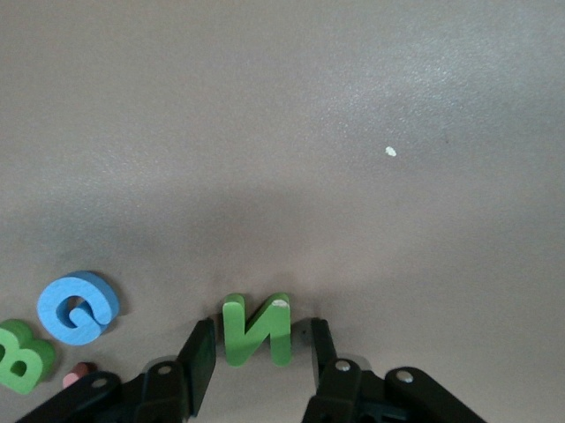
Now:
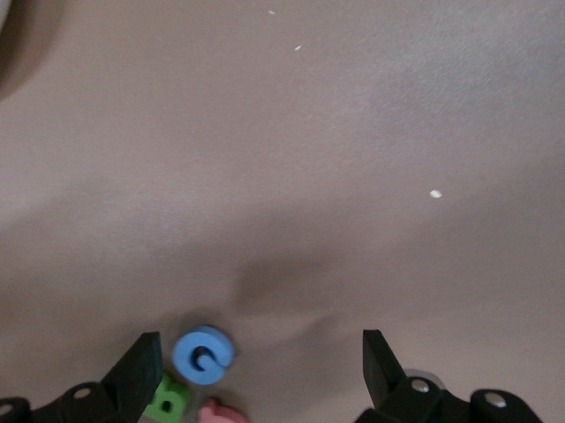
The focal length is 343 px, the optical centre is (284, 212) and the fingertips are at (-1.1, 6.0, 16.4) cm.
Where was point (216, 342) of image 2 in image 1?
[95, 294]
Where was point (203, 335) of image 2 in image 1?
[81, 282]
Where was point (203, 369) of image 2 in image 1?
[75, 326]
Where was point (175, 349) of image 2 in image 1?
[43, 295]
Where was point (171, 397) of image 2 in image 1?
[27, 357]
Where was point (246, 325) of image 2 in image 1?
[140, 279]
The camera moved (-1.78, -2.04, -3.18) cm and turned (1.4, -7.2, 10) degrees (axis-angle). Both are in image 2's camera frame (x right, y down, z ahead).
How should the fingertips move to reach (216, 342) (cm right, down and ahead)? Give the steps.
Match in image 1: (95, 294)
Lens distortion: small
Without the rotation = (95, 294) rotated by (-1.4, 7.2, -10) degrees = (163, 325)
Disparity in x = 163 − 216 = -53 px
Pixels from centre = 163 − 284 = -121 px
Depth = (focal length × move right − pixels from centre × move ahead) ÷ disparity = (343 × (-1.78) − (-121) × (-3.18)) ÷ (-53) = (-610.54 − 384.78) ÷ (-53) = -995.32 ÷ (-53) = 18.8 cm
Right of the camera = (x − centre x) × depth ÷ focal length = (216 − 284) × 18.8 ÷ 343 = -3.7 cm
Down from the camera = (y − centre y) × depth ÷ focal length = (342 − 212) × 18.8 ÷ 343 = 7.1 cm
Offset = (right, down, depth) − fingertips = (-3.7, 7.1, 18.8) − (-1.1, 6.0, 16.4) = (-2.6, 1.1, 2.4) cm
Between the fingers? no
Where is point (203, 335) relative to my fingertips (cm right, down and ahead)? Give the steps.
Match in image 1: (81, 282)
Lens distortion: small
Without the rotation = (81, 282) rotated by (-1.4, 7.2, -10) degrees = (149, 315)
Disparity in x = 149 − 203 = -54 px
Pixels from centre = 149 − 284 = -135 px
Depth = (focal length × move right − pixels from centre × move ahead) ÷ disparity = (343 × (-1.78) − (-135) × (-3.18)) ÷ (-54) = (-610.54 − 429.3) ÷ (-54) = -1039.84 ÷ (-54) = 19.3 cm
Right of the camera = (x − centre x) × depth ÷ focal length = (203 − 284) × 19.3 ÷ 343 = -4.6 cm
Down from the camera = (y − centre y) × depth ÷ focal length = (335 − 212) × 19.3 ÷ 343 = 6.9 cm
Offset = (right, down, depth) − fingertips = (-4.6, 6.9, 19.3) − (-1.1, 6.0, 16.4) = (-3.5, 0.9, 2.9) cm
Between the fingers? no
